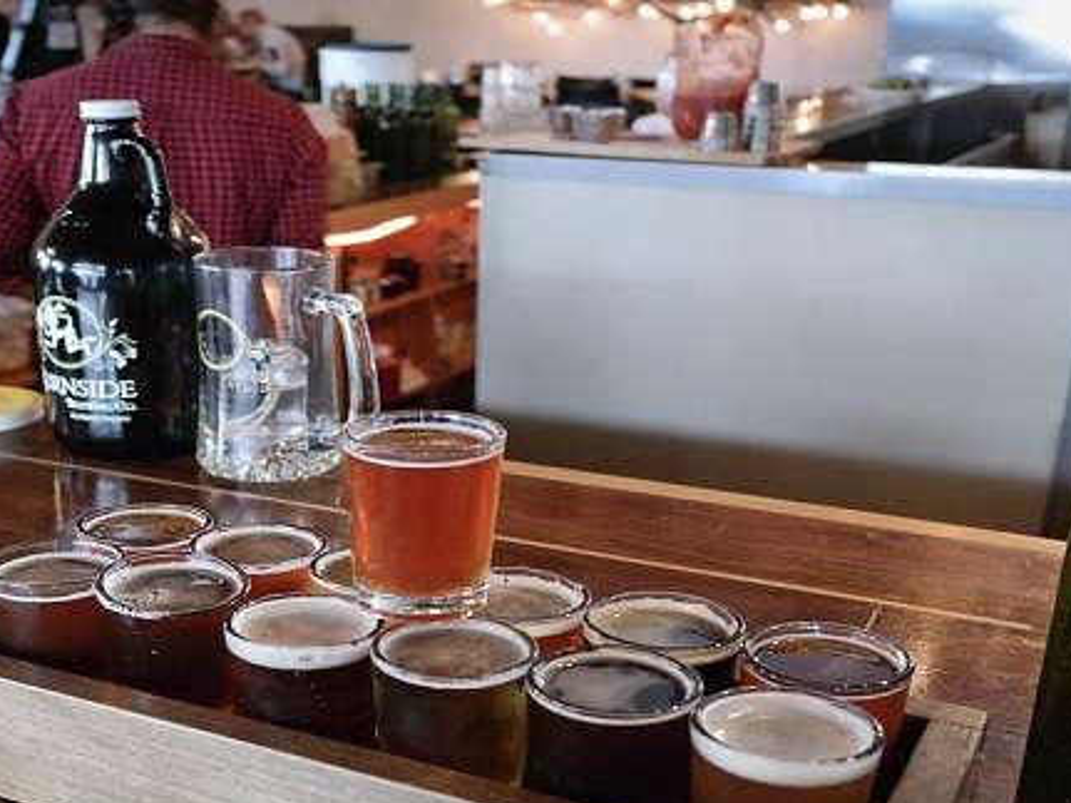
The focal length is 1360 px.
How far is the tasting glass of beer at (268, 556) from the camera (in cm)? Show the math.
Edge pixels: (193, 550), (327, 541)
Physical size ≈ 9.2 cm
Size in pixels = √((327 - 193)² + (550 - 541)²) = 134 px
Distance from the camera = focal length × physical size / size in pixels = 1360 × 9.2 / 134 = 93.4 cm
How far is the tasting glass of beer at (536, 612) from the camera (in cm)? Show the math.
Edge pixels: (483, 611), (587, 611)
Physical size ≈ 6.5 cm
Size in pixels = 587 - 483 = 104 px
Distance from the camera = focal length × physical size / size in pixels = 1360 × 6.5 / 104 = 85.0 cm
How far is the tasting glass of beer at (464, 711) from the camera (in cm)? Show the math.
Edge pixels: (371, 659), (537, 659)
Physical size ≈ 8.8 cm
Size in pixels = 537 - 371 = 166 px
Distance from the camera = focal length × physical size / size in pixels = 1360 × 8.8 / 166 = 72.1 cm
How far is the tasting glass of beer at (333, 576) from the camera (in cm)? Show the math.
Edge pixels: (338, 548), (338, 596)
Physical size ≈ 3.2 cm
Size in pixels = 596 - 548 = 48 px
Distance from the camera = focal length × physical size / size in pixels = 1360 × 3.2 / 48 = 90.7 cm
